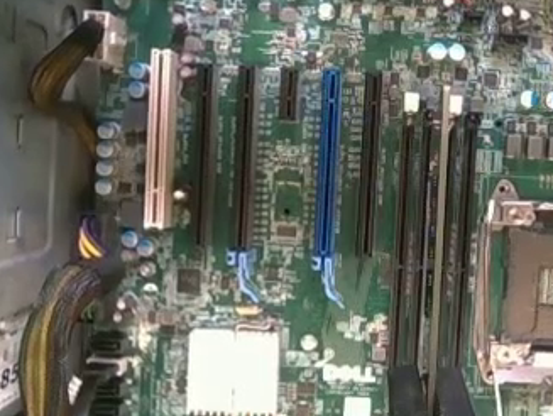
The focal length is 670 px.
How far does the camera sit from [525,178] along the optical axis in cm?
31.5

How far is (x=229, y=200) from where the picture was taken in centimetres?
33.2

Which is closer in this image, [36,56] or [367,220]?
[36,56]

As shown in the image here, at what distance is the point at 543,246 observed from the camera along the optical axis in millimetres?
314

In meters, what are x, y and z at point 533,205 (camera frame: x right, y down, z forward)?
(0.125, -0.001, 0.311)

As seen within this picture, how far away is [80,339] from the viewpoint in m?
0.341

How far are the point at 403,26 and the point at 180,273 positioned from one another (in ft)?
0.535

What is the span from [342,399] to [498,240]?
111mm

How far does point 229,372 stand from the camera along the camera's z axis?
33.4cm

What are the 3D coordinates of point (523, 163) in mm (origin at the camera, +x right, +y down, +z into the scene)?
(121, -22, 314)

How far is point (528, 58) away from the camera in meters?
0.311

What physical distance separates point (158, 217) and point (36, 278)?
0.058 metres

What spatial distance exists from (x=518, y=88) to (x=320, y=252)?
4.93 inches

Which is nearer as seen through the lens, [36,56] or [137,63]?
[36,56]

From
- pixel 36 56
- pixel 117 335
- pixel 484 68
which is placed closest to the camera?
pixel 36 56

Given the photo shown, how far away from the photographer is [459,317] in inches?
12.67

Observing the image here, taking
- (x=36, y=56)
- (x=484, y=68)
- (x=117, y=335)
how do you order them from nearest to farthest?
(x=36, y=56), (x=484, y=68), (x=117, y=335)

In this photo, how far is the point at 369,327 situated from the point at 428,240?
0.052m

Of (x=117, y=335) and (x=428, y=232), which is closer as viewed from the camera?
(x=428, y=232)

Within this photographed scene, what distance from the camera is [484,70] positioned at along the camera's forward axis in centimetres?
31.4

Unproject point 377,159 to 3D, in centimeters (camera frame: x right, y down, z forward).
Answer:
(5.0, -2.3, 32.0)

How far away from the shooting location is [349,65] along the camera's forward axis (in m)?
0.322

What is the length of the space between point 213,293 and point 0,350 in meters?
0.097
